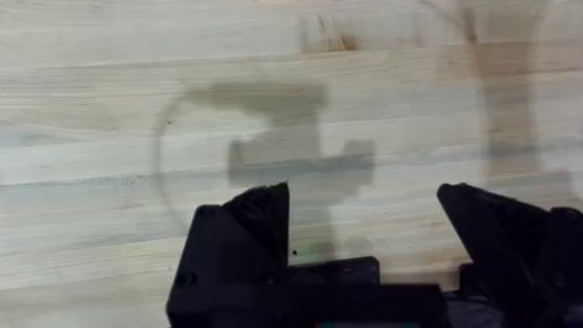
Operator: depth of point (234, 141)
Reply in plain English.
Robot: Point (234, 141) sits 437 millimetres from the camera.
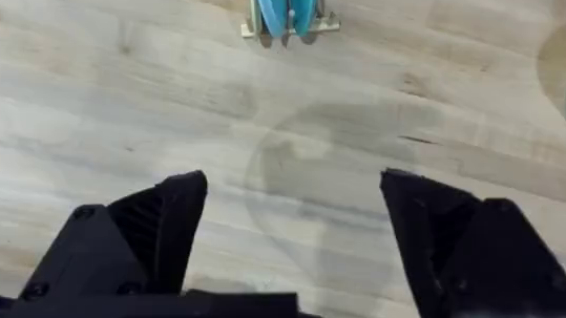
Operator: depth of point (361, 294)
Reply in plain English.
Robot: Point (361, 294) sits 543 millimetres from the camera.
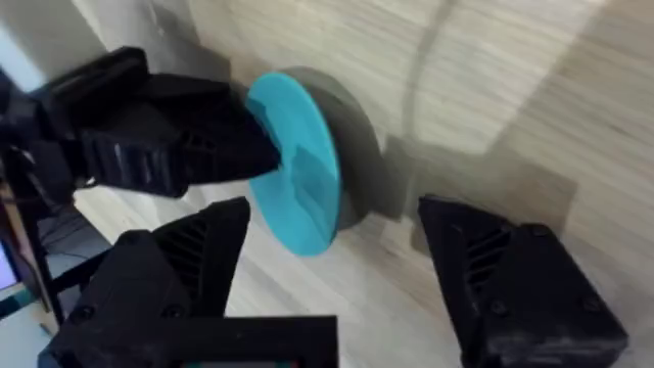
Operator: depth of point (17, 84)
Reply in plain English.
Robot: Point (17, 84) sits 202 millimetres from the camera.
